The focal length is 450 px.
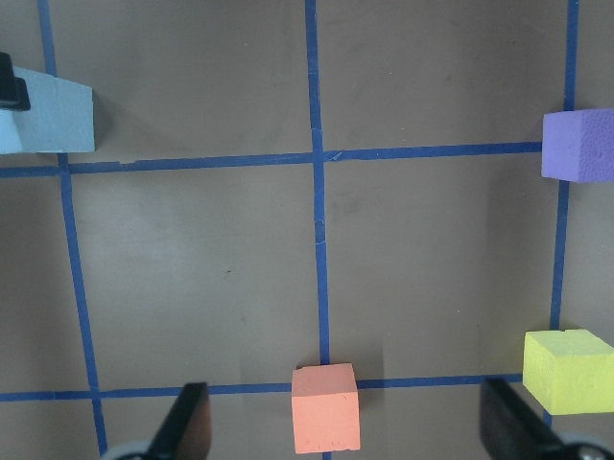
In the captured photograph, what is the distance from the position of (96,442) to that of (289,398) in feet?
0.713

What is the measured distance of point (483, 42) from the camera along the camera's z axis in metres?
0.405

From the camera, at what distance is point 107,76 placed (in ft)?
1.352

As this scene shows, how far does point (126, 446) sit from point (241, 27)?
1.473ft

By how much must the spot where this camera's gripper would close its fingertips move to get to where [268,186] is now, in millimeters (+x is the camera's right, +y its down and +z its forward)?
(-51, -100, 270)

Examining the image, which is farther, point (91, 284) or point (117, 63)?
point (91, 284)

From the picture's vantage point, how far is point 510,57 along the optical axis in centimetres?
40.7

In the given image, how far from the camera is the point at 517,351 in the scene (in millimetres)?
462

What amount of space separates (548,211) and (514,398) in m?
0.358

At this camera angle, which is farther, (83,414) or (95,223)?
(83,414)

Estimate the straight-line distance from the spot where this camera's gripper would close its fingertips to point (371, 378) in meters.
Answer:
0.327

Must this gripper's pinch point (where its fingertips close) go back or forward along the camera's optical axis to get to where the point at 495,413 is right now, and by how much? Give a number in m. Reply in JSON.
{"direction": "back", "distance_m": 0.027}

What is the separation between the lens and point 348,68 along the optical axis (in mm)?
409

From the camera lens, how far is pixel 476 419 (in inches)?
18.75

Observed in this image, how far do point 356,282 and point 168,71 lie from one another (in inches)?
10.59

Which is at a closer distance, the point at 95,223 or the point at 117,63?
the point at 117,63

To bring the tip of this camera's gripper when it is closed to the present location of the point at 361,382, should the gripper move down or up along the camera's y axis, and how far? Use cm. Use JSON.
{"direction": "down", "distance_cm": 10.3}

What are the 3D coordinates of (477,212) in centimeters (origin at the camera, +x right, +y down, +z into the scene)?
(16.4, -1.7, 43.4)

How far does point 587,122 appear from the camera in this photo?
356 millimetres

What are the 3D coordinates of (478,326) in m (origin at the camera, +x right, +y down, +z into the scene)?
(0.173, 0.099, 0.457)

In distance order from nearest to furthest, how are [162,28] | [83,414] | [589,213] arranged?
[162,28], [589,213], [83,414]

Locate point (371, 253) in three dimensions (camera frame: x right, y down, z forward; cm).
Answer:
(6.2, 2.3, 44.3)

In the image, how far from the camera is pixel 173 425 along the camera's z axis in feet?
0.389

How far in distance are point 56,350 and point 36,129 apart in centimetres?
24.0

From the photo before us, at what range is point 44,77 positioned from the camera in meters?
0.348

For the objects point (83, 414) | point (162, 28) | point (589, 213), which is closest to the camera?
point (162, 28)

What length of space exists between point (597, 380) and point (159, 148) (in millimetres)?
456
